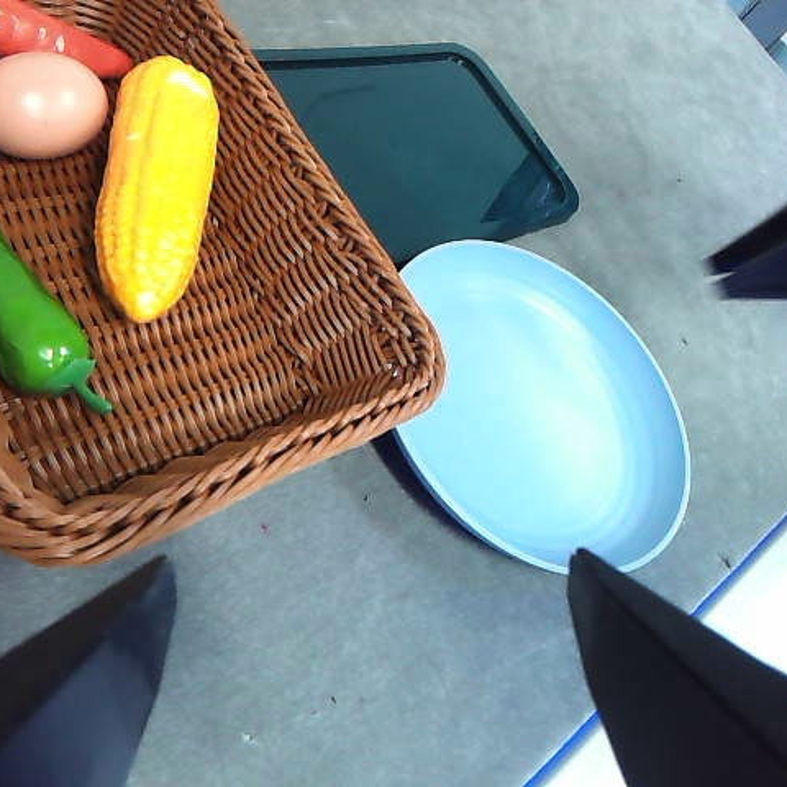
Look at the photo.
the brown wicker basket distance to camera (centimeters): 35.2
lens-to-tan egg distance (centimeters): 31.6
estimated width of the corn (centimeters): 4.3
